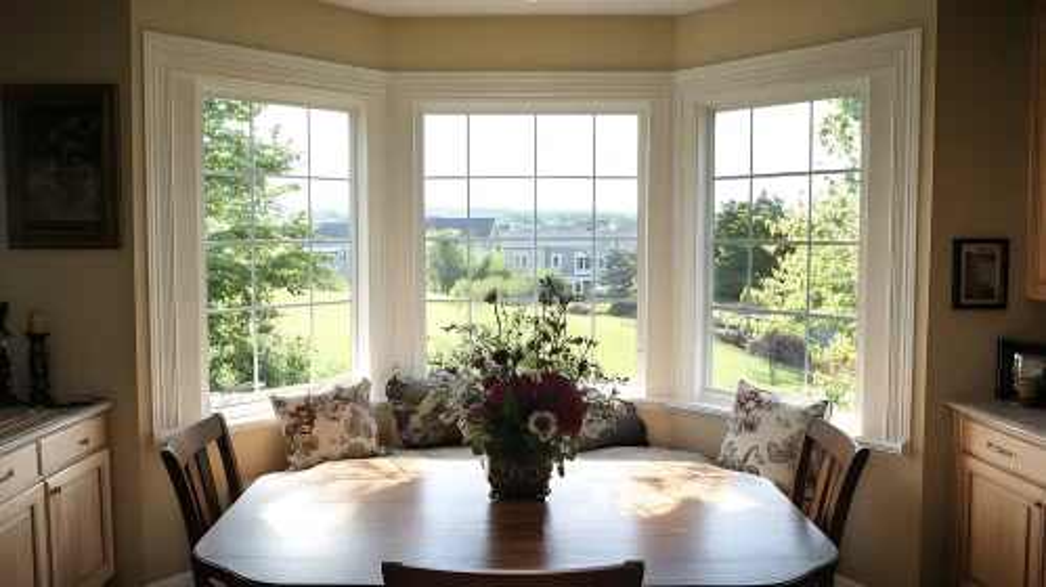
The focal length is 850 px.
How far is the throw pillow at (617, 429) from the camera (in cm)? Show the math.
Endpoints: (579, 441), (647, 441)
Physical span ≈ 34.2 cm
Span in the image = 647 - 579 = 68 px
Depth = focal length × physical span / span in the image = 850 × 34.2 / 68 = 427.5 cm
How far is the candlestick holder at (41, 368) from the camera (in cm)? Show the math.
Endpoints: (38, 332), (40, 405)
Physical span ≈ 28.2 cm
Span in the image = √((40 - 38)² + (405 - 332)²) = 73 px
Depth = focal length × physical span / span in the image = 850 × 28.2 / 73 = 328.4 cm
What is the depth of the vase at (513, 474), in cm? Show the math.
Endpoints: (484, 470), (552, 470)
Physical span ≈ 20.4 cm
Span in the image = 552 - 484 = 68 px
Depth = focal length × physical span / span in the image = 850 × 20.4 / 68 = 255.0 cm
